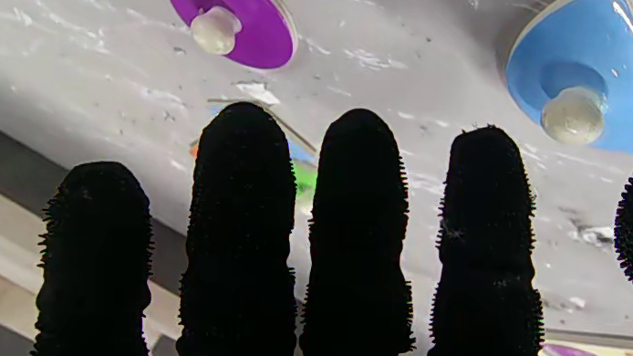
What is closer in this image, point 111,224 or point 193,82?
point 111,224

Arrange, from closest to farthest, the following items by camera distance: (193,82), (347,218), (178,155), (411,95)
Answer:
(347,218), (411,95), (193,82), (178,155)

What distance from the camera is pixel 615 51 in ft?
0.328

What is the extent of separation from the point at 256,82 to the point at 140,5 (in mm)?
47

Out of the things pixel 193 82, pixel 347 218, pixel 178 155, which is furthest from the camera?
pixel 178 155

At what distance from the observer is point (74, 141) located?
40.4cm

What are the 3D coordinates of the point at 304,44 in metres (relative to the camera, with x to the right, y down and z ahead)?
(-0.004, -0.040, 0.151)

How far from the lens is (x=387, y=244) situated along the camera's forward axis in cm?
9.2

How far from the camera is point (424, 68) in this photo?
5.36 inches

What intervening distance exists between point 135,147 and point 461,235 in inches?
11.28

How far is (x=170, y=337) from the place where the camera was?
1.744 ft

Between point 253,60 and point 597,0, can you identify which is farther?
point 253,60

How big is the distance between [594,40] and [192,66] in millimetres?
145

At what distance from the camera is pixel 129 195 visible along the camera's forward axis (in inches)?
3.97

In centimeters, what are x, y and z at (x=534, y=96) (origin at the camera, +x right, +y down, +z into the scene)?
(5.4, -2.0, 12.0)

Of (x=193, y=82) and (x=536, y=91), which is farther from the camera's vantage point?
(x=193, y=82)

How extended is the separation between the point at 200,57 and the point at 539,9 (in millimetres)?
124

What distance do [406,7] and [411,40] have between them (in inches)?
0.44

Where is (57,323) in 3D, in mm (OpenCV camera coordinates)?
(-48, 27, 95)

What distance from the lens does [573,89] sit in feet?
0.358

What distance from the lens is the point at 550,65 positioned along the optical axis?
11.0cm

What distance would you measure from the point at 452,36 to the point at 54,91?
26.9 cm

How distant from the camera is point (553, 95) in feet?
0.376
